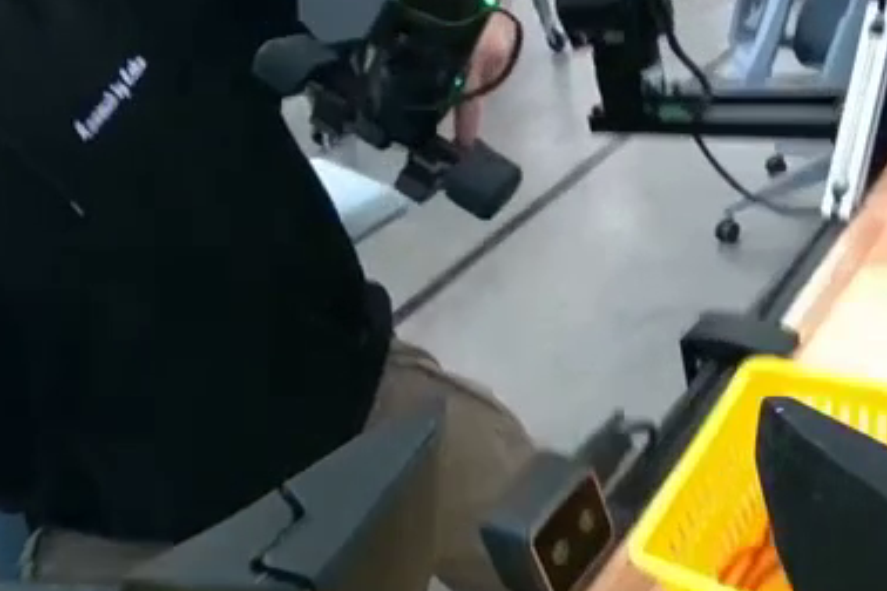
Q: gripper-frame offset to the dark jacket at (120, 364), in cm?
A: 26.4 centimetres left / 14.8 centimetres down / 32.5 centimetres forward.
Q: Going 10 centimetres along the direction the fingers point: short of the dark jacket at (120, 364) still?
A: Yes.
